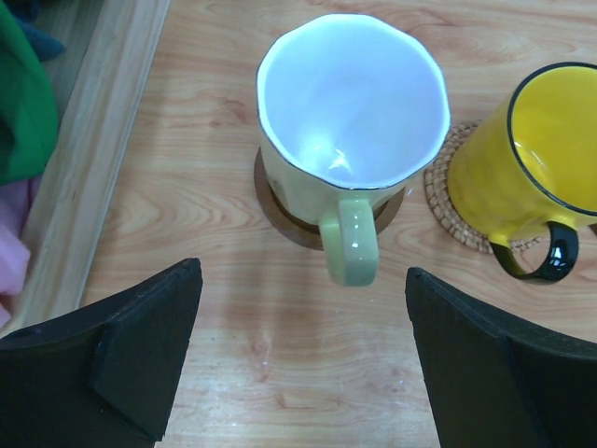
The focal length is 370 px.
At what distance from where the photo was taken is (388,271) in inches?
10.24

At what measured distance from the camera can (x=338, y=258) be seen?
0.516 feet

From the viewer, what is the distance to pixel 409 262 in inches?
10.32

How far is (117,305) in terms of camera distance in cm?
9.5

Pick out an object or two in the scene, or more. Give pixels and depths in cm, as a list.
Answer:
- white cup (350, 103): 20.2 cm

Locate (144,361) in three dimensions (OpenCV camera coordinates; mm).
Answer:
(-44, 37, 99)

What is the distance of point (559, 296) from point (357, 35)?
234 mm

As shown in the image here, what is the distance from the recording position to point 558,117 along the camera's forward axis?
232 millimetres

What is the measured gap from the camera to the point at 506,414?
74mm

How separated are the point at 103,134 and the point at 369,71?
0.172 metres

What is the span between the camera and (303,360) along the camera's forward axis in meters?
0.243

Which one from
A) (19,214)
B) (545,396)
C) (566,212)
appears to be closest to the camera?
(545,396)

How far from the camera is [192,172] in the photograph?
0.267 metres

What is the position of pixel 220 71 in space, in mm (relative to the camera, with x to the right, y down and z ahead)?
(-66, -124, 287)

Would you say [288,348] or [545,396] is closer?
[545,396]

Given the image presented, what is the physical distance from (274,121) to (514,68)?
25.4 centimetres

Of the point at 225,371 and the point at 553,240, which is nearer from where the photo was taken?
the point at 553,240

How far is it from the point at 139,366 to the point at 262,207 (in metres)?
0.175
